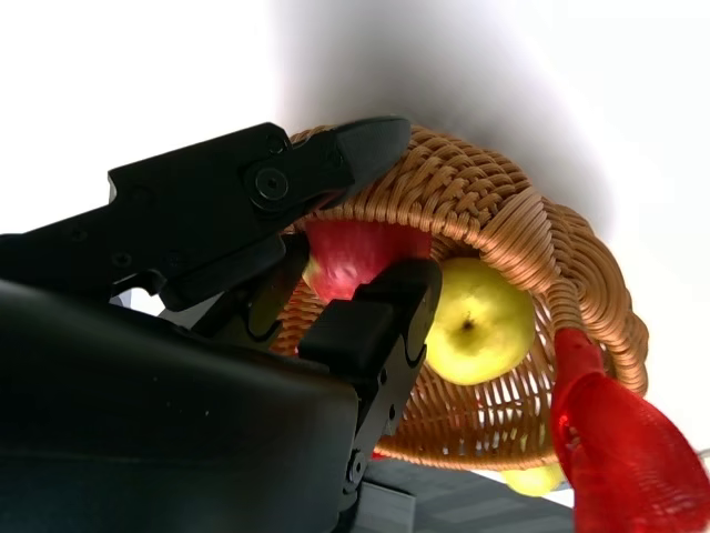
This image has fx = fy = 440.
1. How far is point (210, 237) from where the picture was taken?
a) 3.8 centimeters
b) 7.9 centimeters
b
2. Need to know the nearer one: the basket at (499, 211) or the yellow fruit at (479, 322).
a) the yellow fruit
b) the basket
b
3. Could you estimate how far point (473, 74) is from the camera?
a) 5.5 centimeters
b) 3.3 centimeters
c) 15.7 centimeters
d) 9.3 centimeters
c
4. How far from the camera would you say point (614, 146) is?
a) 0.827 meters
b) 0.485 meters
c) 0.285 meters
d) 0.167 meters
d
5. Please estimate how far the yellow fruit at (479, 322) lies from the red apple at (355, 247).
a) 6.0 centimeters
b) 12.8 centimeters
a
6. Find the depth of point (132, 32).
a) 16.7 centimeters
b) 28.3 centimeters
a
